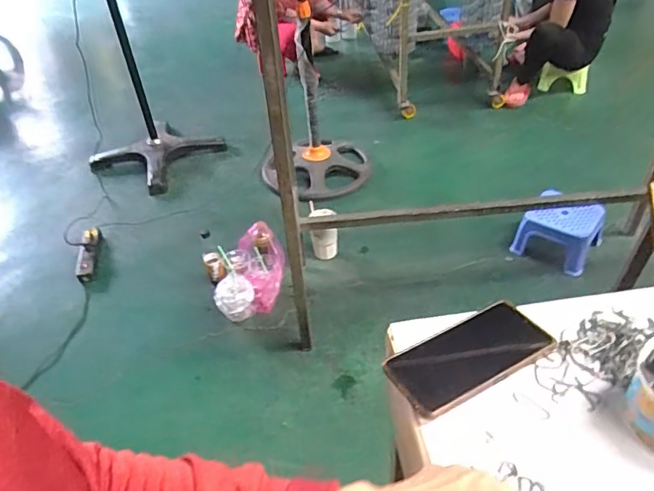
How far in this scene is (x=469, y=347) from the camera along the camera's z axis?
0.523 meters

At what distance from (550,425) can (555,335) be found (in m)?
0.103

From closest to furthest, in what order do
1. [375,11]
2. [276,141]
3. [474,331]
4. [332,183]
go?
[474,331] → [276,141] → [332,183] → [375,11]

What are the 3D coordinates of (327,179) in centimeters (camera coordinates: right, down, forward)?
(0.0, -28.6, 221.2)

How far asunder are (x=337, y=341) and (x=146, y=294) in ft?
2.304

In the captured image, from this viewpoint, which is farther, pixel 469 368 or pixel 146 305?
pixel 146 305

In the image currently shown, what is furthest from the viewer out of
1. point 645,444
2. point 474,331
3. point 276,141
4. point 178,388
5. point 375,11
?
point 375,11

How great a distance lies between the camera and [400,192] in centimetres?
230.2

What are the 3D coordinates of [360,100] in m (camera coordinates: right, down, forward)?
(0.183, -0.793, 2.780)

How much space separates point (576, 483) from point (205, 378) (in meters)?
1.239

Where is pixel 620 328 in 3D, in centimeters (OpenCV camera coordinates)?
(30.8, 8.7, 53.3)

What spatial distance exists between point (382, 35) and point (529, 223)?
134.4cm

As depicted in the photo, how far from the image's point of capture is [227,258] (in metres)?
1.737

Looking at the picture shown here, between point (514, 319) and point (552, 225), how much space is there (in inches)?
49.93

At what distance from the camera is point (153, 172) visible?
2.284 m

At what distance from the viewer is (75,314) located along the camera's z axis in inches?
70.28

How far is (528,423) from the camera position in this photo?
0.466 meters

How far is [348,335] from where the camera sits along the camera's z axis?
1.571m

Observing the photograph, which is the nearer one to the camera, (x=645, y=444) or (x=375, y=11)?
(x=645, y=444)

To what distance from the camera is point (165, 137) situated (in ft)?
8.044

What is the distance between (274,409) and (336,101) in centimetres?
185.5

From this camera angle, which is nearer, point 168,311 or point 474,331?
point 474,331

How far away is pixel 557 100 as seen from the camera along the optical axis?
2536 mm
